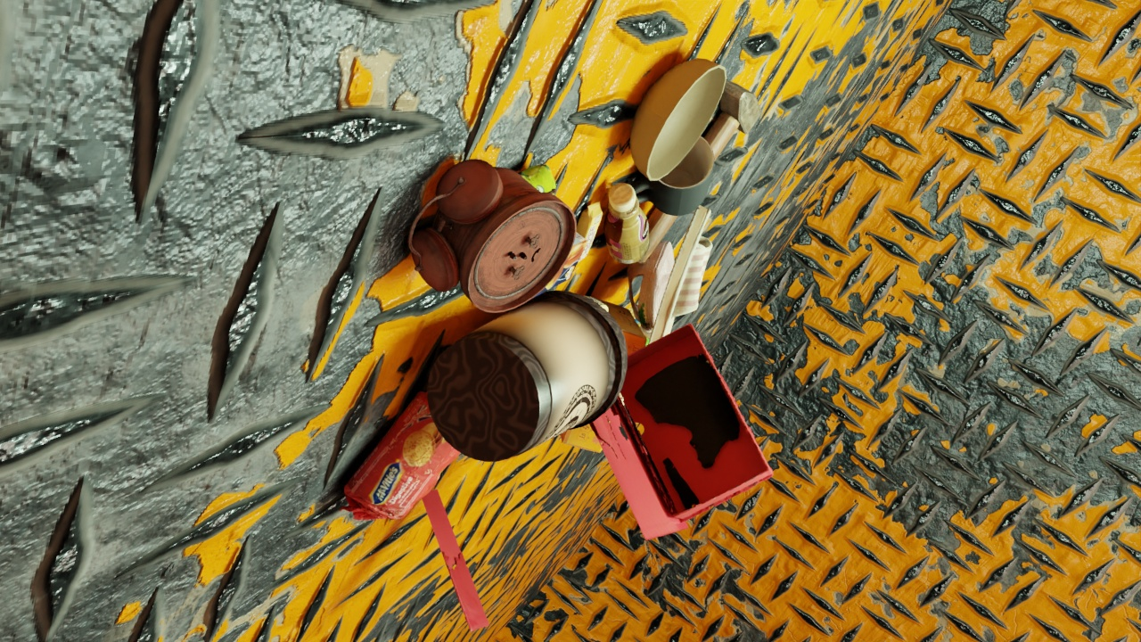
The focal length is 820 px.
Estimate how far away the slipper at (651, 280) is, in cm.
131.8
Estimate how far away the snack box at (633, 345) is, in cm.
125.5
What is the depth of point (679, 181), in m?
1.042
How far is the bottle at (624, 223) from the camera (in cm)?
106.8
